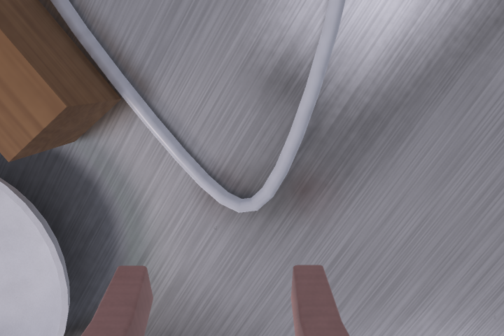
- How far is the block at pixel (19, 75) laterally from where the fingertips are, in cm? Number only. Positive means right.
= -6.9
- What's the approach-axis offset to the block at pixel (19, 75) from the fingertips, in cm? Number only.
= 4.1
